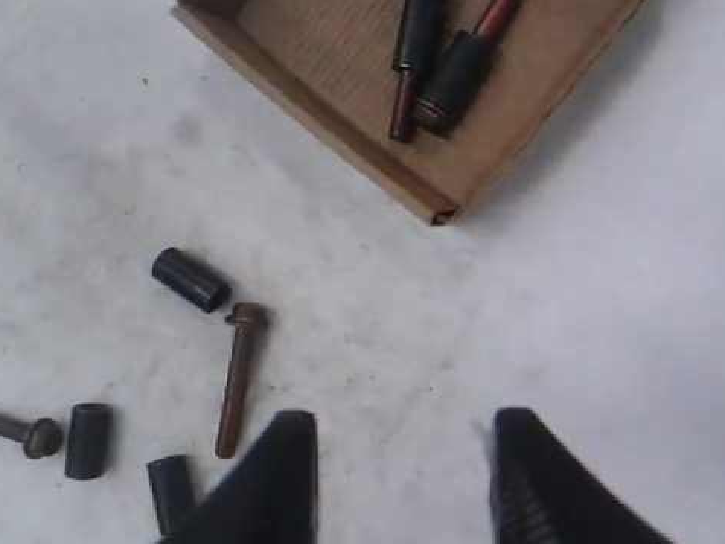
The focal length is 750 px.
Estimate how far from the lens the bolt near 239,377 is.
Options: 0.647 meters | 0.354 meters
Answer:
0.354 meters
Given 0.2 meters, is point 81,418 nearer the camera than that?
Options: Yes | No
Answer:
No
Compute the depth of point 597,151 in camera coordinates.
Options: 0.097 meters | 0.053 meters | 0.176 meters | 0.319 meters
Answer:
0.319 meters
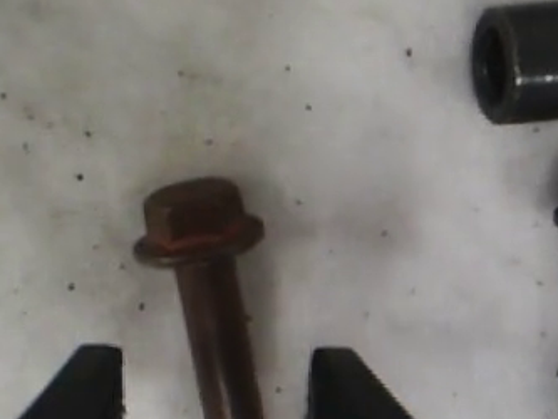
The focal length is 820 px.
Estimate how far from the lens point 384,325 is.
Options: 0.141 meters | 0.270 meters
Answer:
0.141 meters
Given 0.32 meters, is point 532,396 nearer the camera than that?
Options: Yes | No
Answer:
Yes
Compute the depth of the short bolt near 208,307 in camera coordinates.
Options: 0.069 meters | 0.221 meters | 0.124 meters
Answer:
0.124 meters
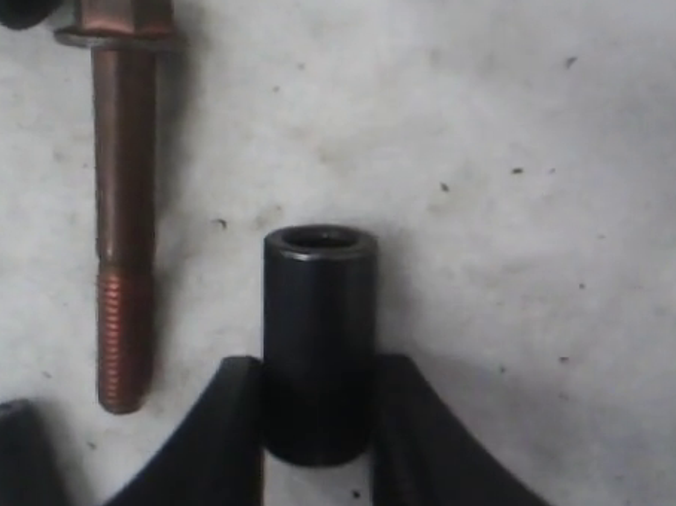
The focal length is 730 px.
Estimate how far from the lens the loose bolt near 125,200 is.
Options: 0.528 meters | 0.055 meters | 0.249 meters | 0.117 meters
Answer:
0.117 meters
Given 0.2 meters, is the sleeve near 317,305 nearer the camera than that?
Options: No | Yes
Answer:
Yes
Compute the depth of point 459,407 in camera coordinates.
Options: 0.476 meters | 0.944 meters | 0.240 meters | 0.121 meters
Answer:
0.121 meters
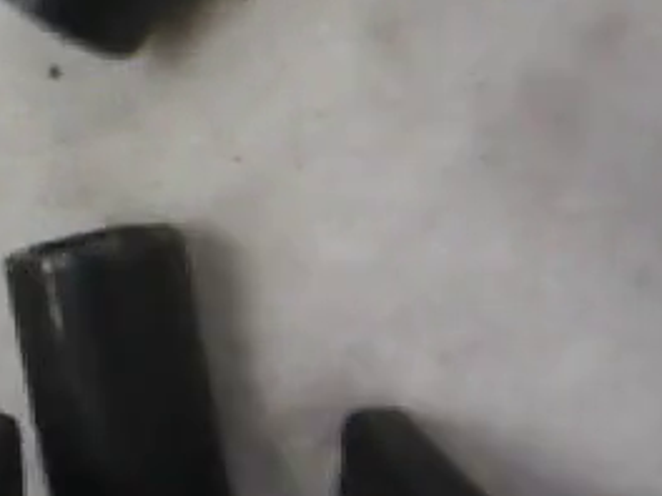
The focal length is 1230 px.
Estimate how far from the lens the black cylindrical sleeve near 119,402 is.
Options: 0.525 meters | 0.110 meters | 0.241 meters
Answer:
0.110 meters
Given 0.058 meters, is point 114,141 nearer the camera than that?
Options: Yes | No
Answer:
No
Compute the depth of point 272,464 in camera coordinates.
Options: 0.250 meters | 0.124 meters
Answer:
0.124 meters
